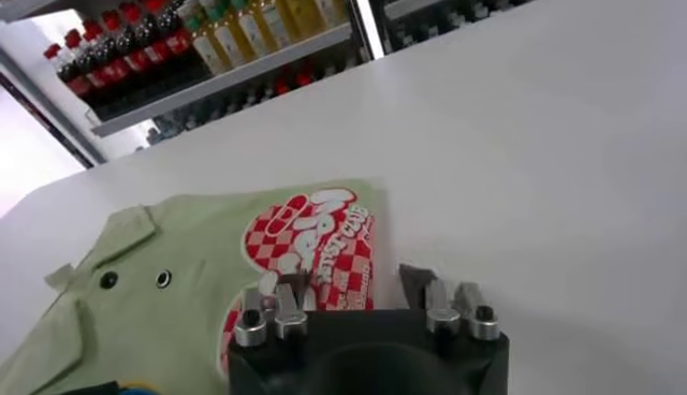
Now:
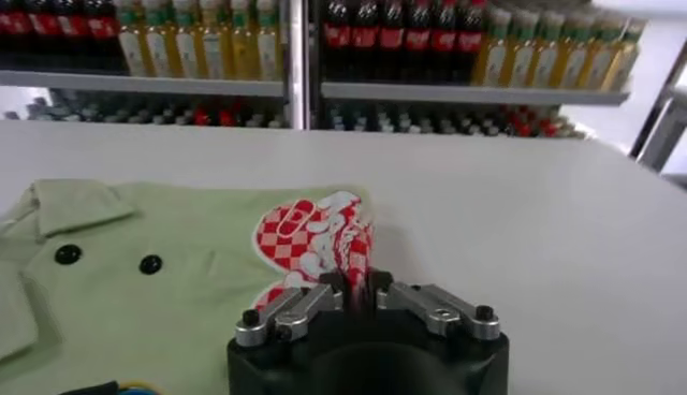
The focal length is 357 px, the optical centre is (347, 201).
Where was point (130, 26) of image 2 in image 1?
[198, 30]
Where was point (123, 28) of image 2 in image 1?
[194, 35]
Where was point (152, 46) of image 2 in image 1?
[222, 40]
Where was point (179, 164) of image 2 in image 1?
[322, 118]
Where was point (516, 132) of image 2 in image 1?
out of view
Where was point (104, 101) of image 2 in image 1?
[197, 110]
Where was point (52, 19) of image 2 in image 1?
[139, 54]
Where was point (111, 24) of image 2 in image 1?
[183, 36]
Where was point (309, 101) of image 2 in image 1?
[377, 31]
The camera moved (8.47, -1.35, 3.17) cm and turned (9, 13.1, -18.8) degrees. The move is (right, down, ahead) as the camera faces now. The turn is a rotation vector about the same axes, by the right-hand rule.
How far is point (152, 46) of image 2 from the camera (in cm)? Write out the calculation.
Match in image 1: (222, 40)
Lens distortion: small
Corrected for the turn = (222, 40) rotated by (-9, -13.1, 18.8) degrees = (189, 46)
Shift in x = 189 − 152 = 37 px
Pixels from centre = 189 − 347 = -158 px
Depth = (focal length × move right − pixels from centre × move ahead) / shift = (357 × 8.47 − (-158) × 3.17) / 37 = (3023.79 − (-500.86)) / 37 = 3524.65 / 37 = 95.3 cm
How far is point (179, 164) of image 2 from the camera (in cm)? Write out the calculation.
Match in image 1: (322, 118)
Lens distortion: small
Corrected for the turn = (322, 118) rotated by (-9, -13.1, 18.8) degrees = (260, 156)
Shift in x = 260 − 179 = 81 px
Pixels from centre = 260 − 347 = -87 px
Depth = (focal length × move right − pixels from centre × move ahead) / shift = (357 × 8.47 − (-87) × 3.17) / 81 = (3023.79 − (-275.79)) / 81 = 3299.58 / 81 = 40.7 cm
